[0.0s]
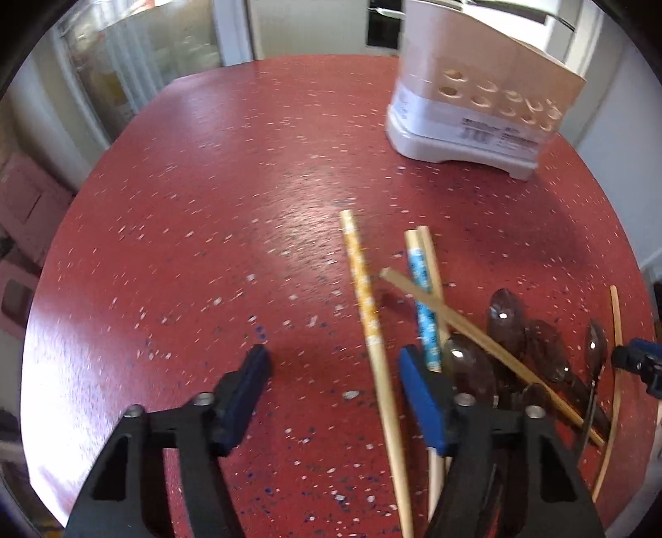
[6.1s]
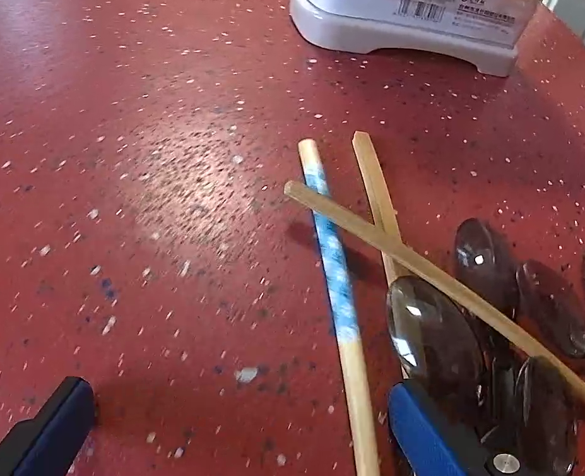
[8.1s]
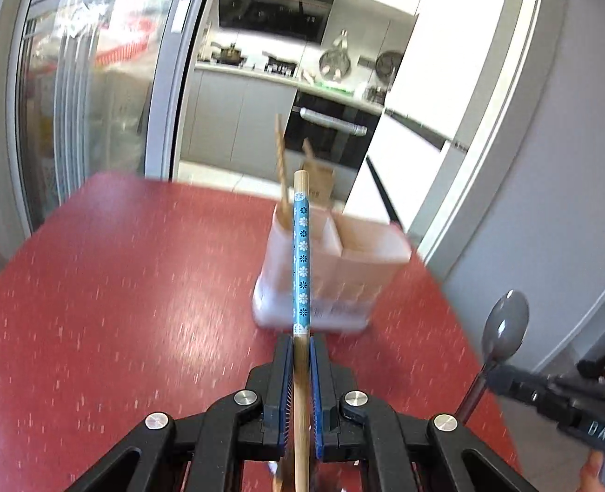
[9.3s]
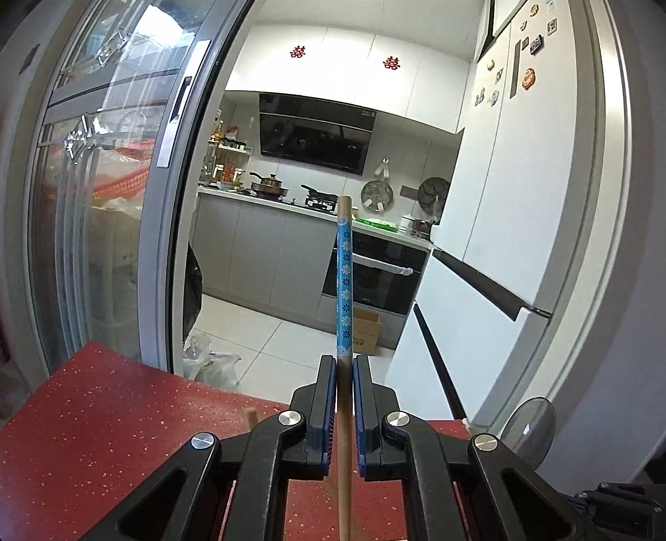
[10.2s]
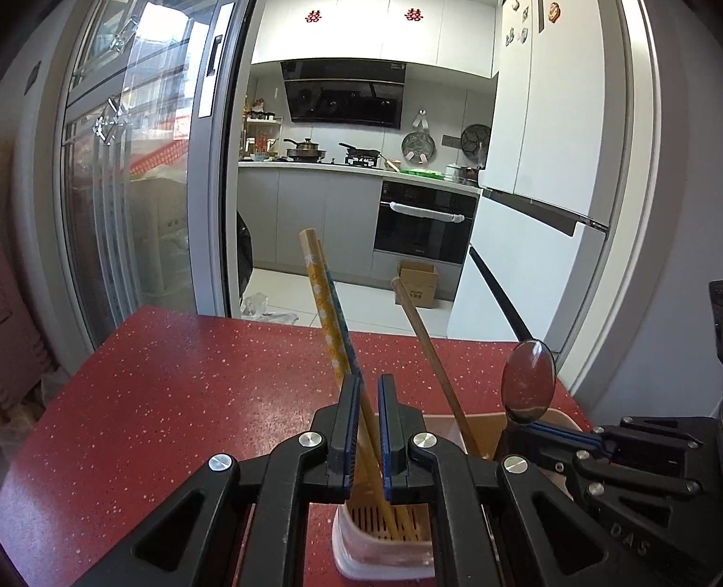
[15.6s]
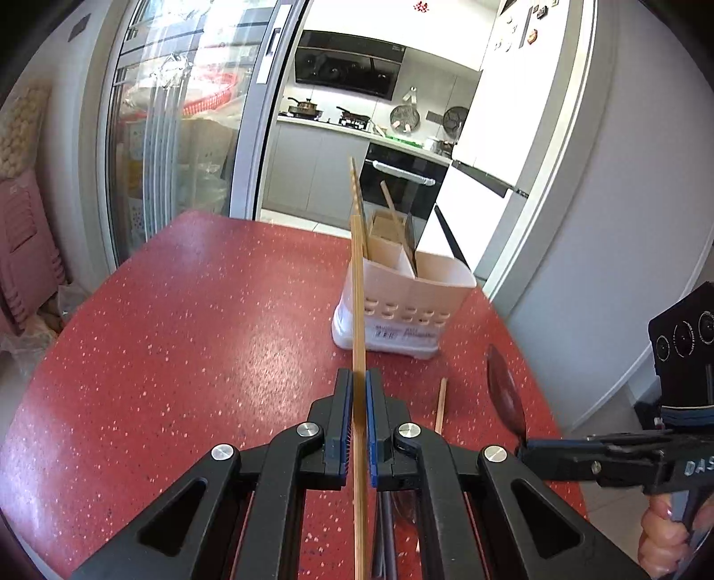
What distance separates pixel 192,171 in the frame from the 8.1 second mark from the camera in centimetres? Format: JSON {"estimate_cm": 193.0}
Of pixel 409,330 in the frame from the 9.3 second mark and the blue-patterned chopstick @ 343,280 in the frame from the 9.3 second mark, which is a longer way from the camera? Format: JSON {"estimate": "pixel 409,330 in the frame from the 9.3 second mark"}
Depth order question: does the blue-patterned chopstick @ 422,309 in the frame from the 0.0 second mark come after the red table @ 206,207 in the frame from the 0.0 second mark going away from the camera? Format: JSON {"estimate": false}
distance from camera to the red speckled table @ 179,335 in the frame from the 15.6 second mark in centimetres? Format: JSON {"estimate_cm": 29.4}
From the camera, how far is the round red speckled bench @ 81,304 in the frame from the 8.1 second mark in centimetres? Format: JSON {"estimate_cm": 27.1}
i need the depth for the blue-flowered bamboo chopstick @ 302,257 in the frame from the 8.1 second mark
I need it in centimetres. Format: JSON {"estimate_cm": 13.5}
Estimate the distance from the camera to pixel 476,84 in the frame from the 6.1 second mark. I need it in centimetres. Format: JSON {"estimate_cm": 21.3}
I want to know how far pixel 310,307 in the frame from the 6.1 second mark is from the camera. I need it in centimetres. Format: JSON {"estimate_cm": 12.8}
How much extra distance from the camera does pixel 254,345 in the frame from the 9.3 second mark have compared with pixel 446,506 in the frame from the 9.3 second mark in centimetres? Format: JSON {"estimate_cm": 151.8}
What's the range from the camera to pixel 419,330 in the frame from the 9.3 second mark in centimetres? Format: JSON {"estimate_cm": 110.0}
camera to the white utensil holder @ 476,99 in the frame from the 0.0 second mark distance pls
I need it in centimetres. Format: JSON {"estimate_cm": 12.0}
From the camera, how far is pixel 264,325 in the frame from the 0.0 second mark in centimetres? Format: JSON {"estimate_cm": 12.6}
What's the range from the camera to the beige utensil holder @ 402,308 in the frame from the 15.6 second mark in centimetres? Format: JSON {"estimate_cm": 32.4}
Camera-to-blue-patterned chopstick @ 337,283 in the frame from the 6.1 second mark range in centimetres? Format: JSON {"estimate_cm": 13.1}
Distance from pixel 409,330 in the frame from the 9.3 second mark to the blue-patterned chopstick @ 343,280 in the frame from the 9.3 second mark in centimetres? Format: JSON {"estimate_cm": 121.5}
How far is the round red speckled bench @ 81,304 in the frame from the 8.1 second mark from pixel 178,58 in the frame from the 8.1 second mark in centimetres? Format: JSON {"estimate_cm": 49.3}
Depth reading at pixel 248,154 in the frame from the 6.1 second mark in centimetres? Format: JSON {"estimate_cm": 15.8}
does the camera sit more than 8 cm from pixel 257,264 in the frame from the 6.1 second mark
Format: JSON {"estimate": true}
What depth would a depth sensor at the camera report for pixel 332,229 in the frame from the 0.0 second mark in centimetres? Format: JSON {"estimate_cm": 15.0}
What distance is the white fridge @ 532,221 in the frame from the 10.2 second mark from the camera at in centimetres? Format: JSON {"estimate_cm": 64.0}
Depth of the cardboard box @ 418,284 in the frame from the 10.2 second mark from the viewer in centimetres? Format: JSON {"estimate_cm": 173.7}
